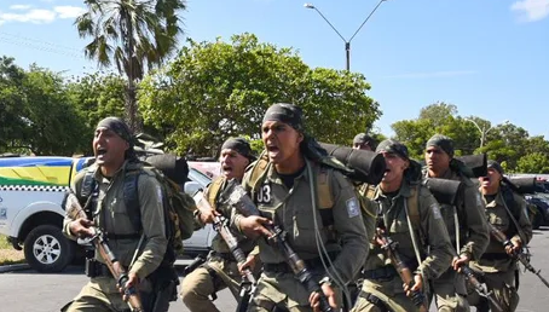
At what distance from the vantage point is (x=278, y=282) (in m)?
4.30

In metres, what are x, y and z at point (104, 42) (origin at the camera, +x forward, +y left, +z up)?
(27.56, 5.84, 3.89)

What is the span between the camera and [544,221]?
104ft

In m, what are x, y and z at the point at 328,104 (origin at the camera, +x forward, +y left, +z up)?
(27.57, -1.75, 1.69)

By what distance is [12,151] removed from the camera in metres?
46.9

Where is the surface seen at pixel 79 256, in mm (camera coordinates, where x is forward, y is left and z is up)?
(13328, 3320, -1707)

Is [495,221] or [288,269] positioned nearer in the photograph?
[288,269]

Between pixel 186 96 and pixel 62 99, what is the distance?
25.5 meters

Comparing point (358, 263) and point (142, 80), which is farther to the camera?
point (142, 80)

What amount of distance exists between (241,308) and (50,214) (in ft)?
27.3

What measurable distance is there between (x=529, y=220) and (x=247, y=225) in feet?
14.1

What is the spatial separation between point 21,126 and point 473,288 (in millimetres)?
43612

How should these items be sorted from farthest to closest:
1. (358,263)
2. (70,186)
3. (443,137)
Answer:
(443,137) > (70,186) > (358,263)

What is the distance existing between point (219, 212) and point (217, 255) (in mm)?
1186

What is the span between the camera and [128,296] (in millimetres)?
4296

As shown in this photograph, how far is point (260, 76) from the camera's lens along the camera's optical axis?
27.0 m

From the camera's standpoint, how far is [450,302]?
6.03 m

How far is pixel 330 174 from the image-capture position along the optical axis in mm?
4447

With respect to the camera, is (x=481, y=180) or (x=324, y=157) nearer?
(x=324, y=157)

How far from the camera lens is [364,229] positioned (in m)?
4.40

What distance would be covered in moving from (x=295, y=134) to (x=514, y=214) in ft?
13.3

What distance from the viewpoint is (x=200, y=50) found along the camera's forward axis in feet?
88.7

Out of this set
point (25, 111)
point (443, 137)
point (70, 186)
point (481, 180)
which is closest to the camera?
point (70, 186)
